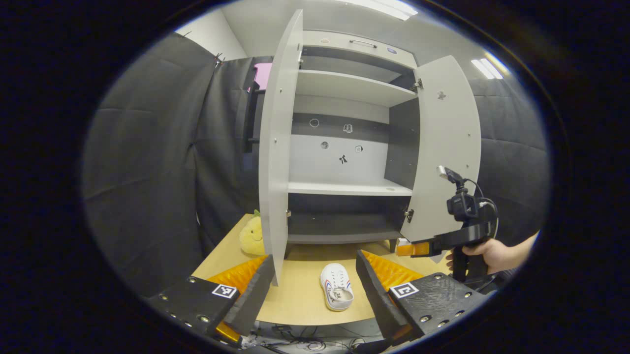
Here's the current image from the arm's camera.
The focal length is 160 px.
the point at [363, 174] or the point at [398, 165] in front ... the point at [398, 165]
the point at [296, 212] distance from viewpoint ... 73.7 cm
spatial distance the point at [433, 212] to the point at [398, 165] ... 31.8 cm
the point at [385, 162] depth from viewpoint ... 77.6 cm
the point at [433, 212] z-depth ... 40.2 cm
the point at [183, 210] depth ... 70.7 cm
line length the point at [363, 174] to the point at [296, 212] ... 40.1 cm
